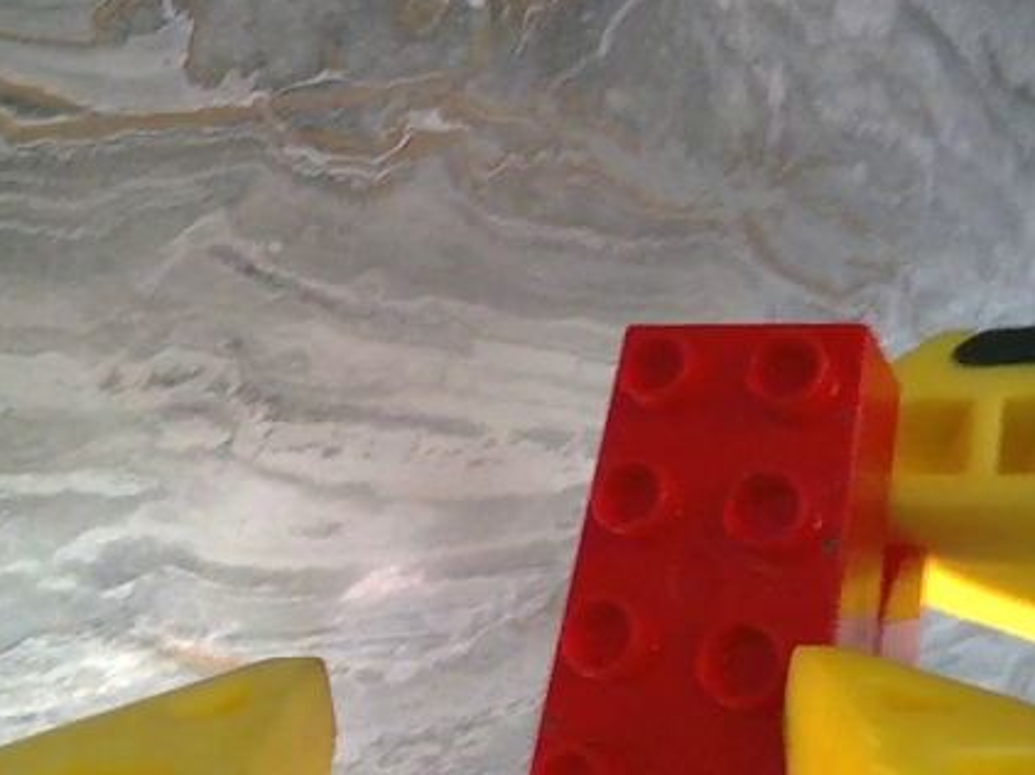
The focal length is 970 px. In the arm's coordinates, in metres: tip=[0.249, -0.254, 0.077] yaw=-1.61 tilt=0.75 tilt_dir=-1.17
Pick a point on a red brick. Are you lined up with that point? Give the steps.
Red brick: at (712, 616)
Going straight down, the gripper lands at: (270, 530)
Gap right in the image ≈ 0.020 m
Gap up in the image ≈ 0.004 m
Image right, in the arm's axes = (cos(yaw), sin(yaw)) = (cos(-1.61), sin(-1.61)) = (-0.039, -0.999)
Image up, in the arm's axes = (-sin(yaw), cos(yaw)) = (0.999, -0.039)
Move = gap right × image right + gap up × image up = 0.020 × (-0.039, -0.999) + 0.004 × (0.999, -0.039) = (0.003, -0.020) m
New position = tip + move = (0.249, -0.254) + (0.003, -0.020) = (0.252, -0.274) m
Length of the move = √(0.003² + (-0.020)²) = 0.02022 m
Lined up (within 0.02 m)? 0.02022 ≥ 0.02, so no
